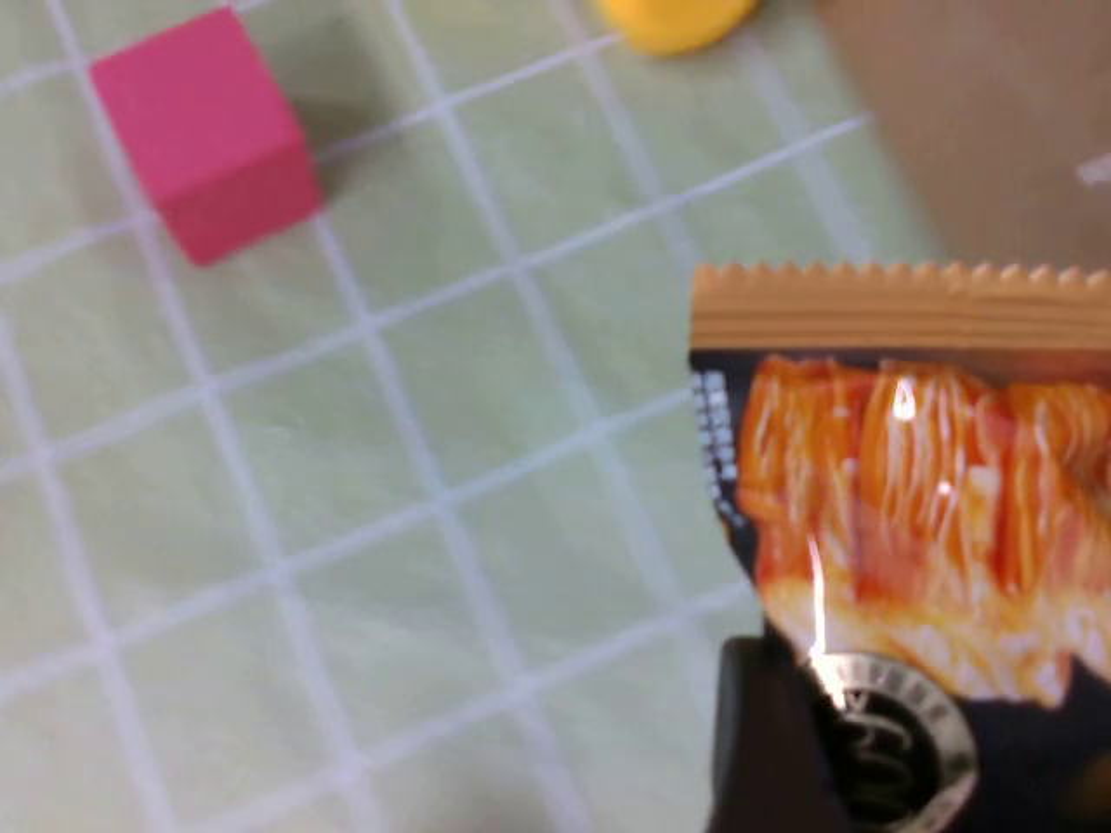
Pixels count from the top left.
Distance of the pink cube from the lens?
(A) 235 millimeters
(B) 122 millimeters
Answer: (A)
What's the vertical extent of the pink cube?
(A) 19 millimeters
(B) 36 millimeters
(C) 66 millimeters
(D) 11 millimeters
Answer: (B)
